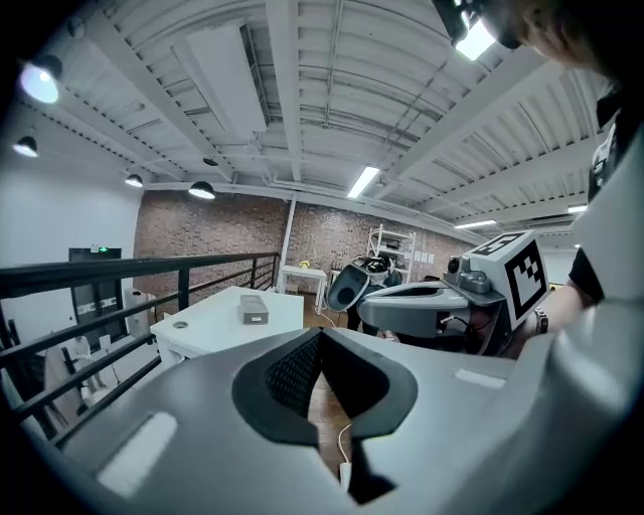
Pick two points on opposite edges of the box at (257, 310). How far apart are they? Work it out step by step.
Physical size ≈ 12.9 cm
Edges: (238, 310), (268, 310)
Size in pixels = 268 - 238 = 30 px
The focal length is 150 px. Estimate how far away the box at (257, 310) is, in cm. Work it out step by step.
Distance = focal length * physical size / size in pixels = 150 * 12.9 / 30 = 64.5 cm
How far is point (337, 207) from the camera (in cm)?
365.0
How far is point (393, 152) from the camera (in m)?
2.01
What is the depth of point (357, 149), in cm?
216.5
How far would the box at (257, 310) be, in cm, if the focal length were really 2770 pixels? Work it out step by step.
Distance = focal length * physical size / size in pixels = 2770 * 12.9 / 30 = 1191.1 cm
